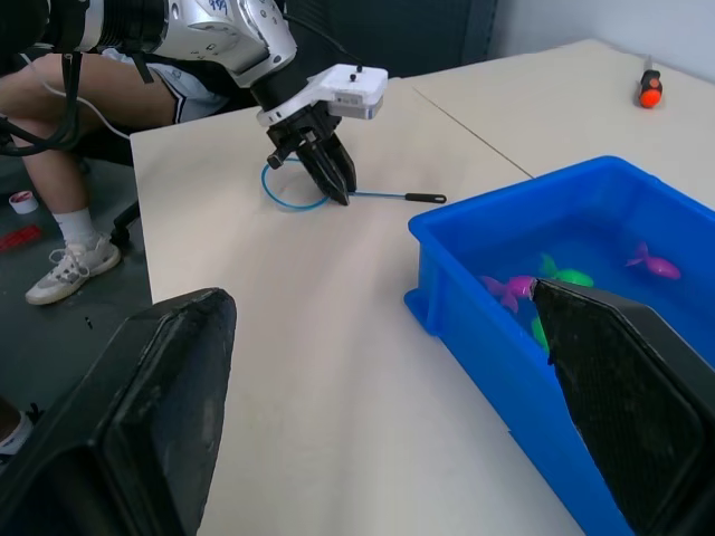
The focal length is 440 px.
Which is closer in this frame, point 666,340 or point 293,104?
point 666,340

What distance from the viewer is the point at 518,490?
24.5 centimetres

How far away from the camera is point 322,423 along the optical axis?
0.283 metres

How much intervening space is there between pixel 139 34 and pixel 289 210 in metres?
0.194

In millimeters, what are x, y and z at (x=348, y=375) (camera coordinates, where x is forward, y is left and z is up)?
(307, 7, -78)

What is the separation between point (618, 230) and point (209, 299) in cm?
36.7

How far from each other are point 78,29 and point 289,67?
15.9cm

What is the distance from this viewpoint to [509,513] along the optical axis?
0.776ft

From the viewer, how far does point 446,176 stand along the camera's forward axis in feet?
1.588

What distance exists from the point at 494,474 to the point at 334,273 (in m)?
0.197

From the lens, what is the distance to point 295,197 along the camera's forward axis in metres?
0.457

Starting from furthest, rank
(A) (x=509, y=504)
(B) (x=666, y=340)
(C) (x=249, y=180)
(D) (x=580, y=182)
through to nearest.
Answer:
(C) (x=249, y=180), (D) (x=580, y=182), (A) (x=509, y=504), (B) (x=666, y=340)

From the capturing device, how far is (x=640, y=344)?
0.214 feet

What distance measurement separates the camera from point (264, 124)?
40.4 cm

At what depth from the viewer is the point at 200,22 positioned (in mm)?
320

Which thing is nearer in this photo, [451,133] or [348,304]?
[348,304]

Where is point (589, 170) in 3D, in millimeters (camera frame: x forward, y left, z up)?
(342, -182, 74)

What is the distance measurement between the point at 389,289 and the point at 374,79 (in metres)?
0.189

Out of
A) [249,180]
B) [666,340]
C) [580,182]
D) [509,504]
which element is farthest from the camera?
[249,180]

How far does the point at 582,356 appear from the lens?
0.264 ft

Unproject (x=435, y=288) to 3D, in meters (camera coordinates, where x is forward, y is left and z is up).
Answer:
(0.282, -0.049, -0.015)

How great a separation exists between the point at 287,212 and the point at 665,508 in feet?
1.332

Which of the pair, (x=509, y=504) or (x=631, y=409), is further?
(x=509, y=504)
